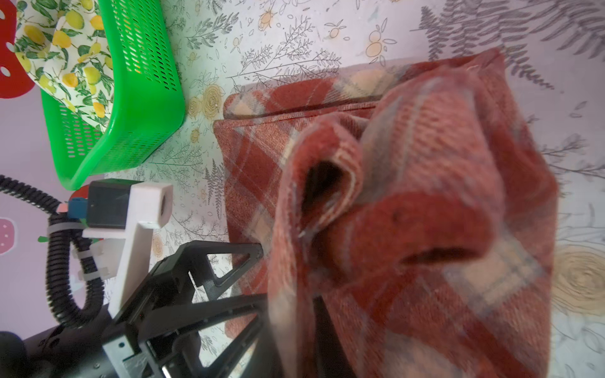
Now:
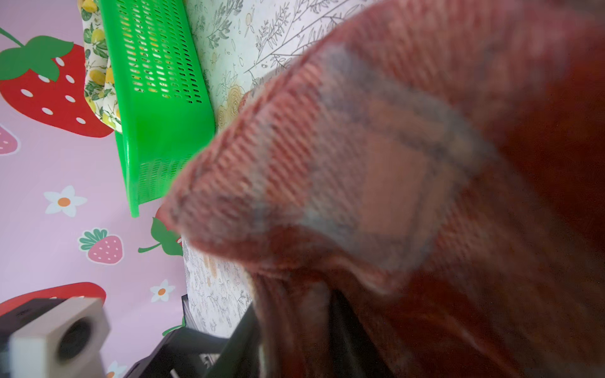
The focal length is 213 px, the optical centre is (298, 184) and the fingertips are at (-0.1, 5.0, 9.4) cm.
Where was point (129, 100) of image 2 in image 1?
[126, 76]
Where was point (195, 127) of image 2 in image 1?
[169, 110]
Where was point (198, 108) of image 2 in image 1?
[172, 94]
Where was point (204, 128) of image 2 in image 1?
[175, 112]
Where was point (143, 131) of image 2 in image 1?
[131, 104]
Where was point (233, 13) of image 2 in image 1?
[220, 31]
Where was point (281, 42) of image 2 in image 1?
[263, 67]
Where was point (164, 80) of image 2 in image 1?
[146, 65]
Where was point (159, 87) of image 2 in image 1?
[143, 70]
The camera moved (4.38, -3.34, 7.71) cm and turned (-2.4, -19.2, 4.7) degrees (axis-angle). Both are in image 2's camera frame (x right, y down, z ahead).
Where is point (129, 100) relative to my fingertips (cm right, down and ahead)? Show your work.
In image 1: (126, 76)
Lens distortion: small
Without the rotation = (126, 76) rotated by (2.4, 19.2, -4.7) degrees = (213, 95)
Shift in x = 213 - 129 = 84 px
Pixels from centre = 213 - 298 = -85 px
Depth = (focal length · move right - pixels from centre · move ahead) / shift = (213 · 4.38 - (-85) · 7.71) / 84 = (932.94 - (-655.35)) / 84 = 1588.29 / 84 = 18.9 cm
Right of the camera ≈ -15.1 cm
Down from the camera ≈ -7.0 cm
From the fingertips = (right, down, depth) - fingertips = (-15.1, -7.0, 18.9) - (-0.1, 5.0, 9.4) = (-15.0, -12.0, 9.5) cm
Is that point where the fingertips would close? no
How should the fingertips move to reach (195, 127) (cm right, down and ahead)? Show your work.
In image 1: (169, 110)
Lens distortion: small
Without the rotation = (169, 110) rotated by (2.4, 19.2, -4.7) degrees = (247, 117)
Shift in x = 247 - 195 = 52 px
Pixels from centre = 247 - 298 = -51 px
Depth = (focal length · move right - pixels from centre · move ahead) / shift = (213 · 4.38 - (-51) · 7.71) / 52 = (932.94 - (-393.21)) / 52 = 1326.15 / 52 = 25.5 cm
Right of the camera ≈ -12.4 cm
Down from the camera ≈ -6.4 cm
From the fingertips = (right, down, depth) - fingertips = (-12.4, -6.4, 25.5) - (-0.1, 5.0, 9.4) = (-12.3, -11.4, 16.1) cm
Is that point where the fingertips would close? no
